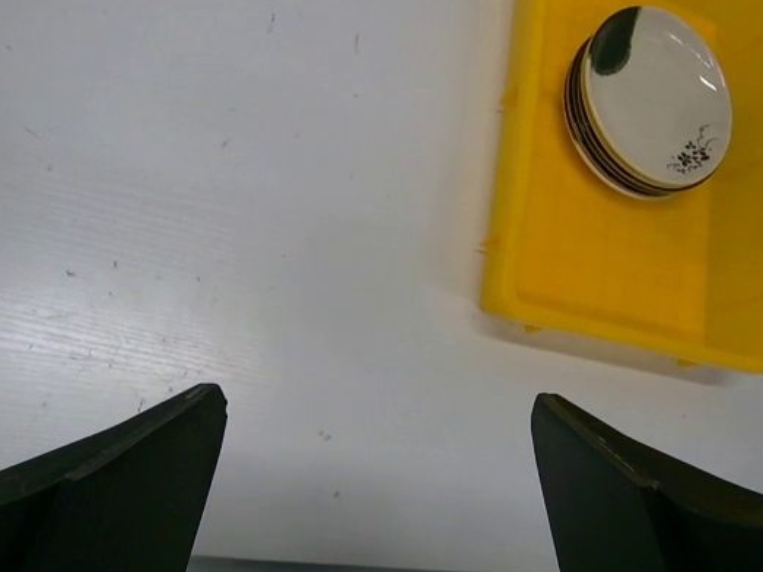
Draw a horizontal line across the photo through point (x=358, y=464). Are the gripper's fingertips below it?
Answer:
No.
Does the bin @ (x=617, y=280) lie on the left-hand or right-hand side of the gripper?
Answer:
Pretty sure it's right.
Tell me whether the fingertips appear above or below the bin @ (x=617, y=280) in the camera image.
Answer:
In the camera image, the fingertips are below the bin @ (x=617, y=280).
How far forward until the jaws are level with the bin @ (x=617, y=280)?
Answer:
Estimated 26.1 cm.
